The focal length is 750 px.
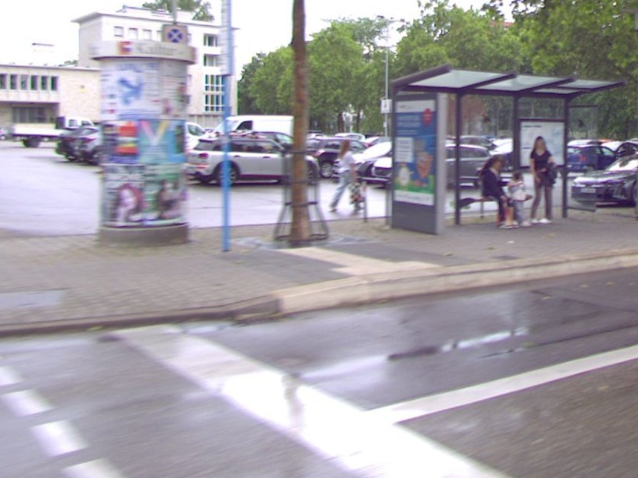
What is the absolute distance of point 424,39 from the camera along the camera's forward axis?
7124 cm

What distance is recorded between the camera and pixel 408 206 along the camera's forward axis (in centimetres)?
1318

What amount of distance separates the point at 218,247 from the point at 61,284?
3038mm

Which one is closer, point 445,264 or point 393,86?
point 445,264

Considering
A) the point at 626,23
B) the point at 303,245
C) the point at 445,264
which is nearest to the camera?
the point at 445,264

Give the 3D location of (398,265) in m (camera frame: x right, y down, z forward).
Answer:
(0.91, 0.29, 8.66)

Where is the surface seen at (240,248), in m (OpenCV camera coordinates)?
(-1.02, 0.11, 10.82)

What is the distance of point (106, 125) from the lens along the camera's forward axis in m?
11.5

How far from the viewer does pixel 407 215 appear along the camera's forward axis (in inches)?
520

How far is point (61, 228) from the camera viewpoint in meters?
13.9

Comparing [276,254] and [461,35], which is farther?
[461,35]

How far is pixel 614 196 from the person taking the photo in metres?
18.5

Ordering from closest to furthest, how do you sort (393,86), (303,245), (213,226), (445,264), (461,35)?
(445,264) < (303,245) < (393,86) < (213,226) < (461,35)

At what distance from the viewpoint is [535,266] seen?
29.6 feet

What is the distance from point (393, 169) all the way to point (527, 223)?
288 centimetres

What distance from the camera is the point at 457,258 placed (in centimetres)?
923

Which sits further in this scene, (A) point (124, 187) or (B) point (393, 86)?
(B) point (393, 86)

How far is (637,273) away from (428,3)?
66.9 meters

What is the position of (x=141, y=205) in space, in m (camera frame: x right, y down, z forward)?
(-2.46, -0.48, 11.50)

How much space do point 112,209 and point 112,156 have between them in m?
0.73

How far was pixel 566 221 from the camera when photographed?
14.4 m

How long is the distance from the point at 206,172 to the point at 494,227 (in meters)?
12.1

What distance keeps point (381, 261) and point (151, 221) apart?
4.09 m
